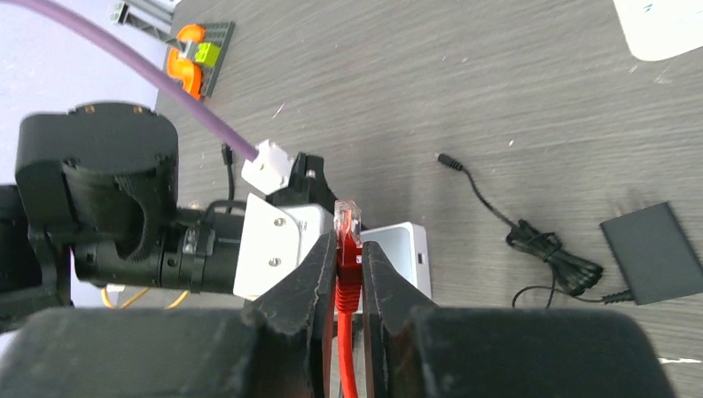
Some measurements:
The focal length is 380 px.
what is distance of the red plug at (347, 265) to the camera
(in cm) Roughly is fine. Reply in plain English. In camera coordinates, the red plug at (347, 265) has a depth of 14 cm.
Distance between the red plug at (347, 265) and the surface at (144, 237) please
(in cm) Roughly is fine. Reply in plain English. The segment joining the red plug at (347, 265) and the surface at (144, 237) has a length of 14 cm.
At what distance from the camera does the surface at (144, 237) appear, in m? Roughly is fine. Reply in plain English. The surface at (144, 237) lies at roughly 0.22 m from the camera.
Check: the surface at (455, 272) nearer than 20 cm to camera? No
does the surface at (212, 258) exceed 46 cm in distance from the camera No
